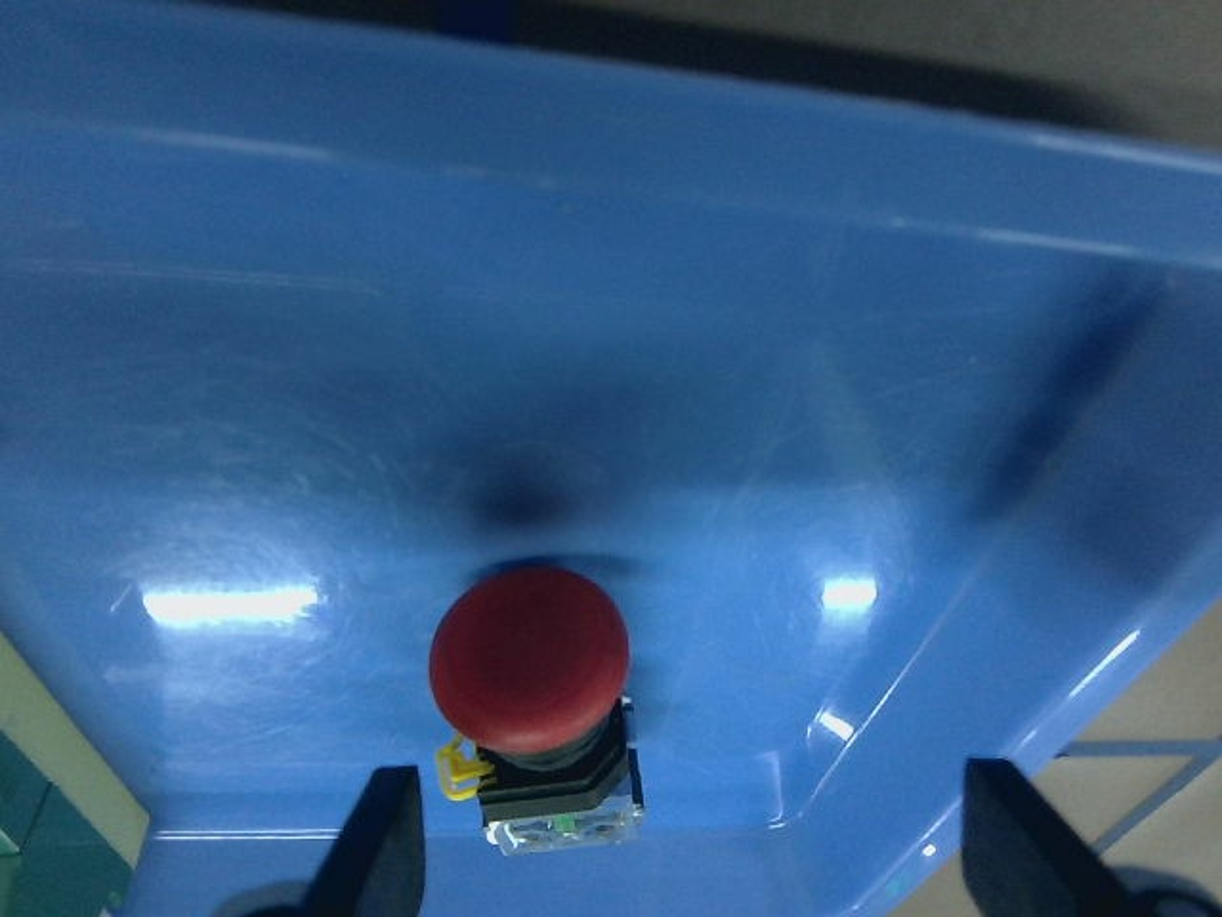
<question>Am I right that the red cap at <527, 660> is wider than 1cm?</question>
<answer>Yep</answer>
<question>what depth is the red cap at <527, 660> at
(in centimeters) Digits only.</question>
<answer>15.6</answer>
